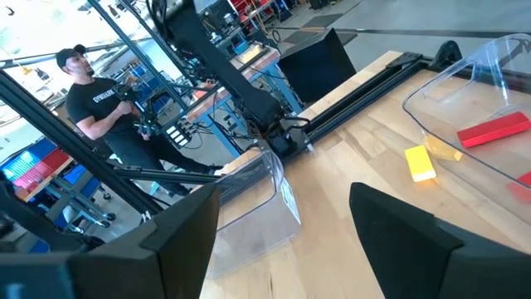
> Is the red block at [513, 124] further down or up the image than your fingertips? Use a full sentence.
In the image, the red block at [513, 124] appears further up.
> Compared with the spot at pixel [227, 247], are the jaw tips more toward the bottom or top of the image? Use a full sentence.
The jaw tips are closer to the top edge than the spot at pixel [227, 247].
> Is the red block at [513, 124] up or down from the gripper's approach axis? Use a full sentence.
For pointing at the red block at [513, 124], the required vertical shift in gripper coordinates is down.
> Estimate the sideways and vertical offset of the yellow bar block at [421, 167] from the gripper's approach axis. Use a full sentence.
The in-plane displacement from the gripper axis to the yellow bar block at [421, 167] amounts to 22.2 centimeters right and 11.2 centimeters down.
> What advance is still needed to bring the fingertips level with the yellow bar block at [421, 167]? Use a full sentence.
The along-axis distance from the fingertips to the yellow bar block at [421, 167] works out to 26.8 centimeters.
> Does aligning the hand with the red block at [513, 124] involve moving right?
Yes
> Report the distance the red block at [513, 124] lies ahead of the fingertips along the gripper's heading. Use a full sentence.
The fingertips would draw even with the red block at [513, 124] after a forward move of 25.4 centimeters.
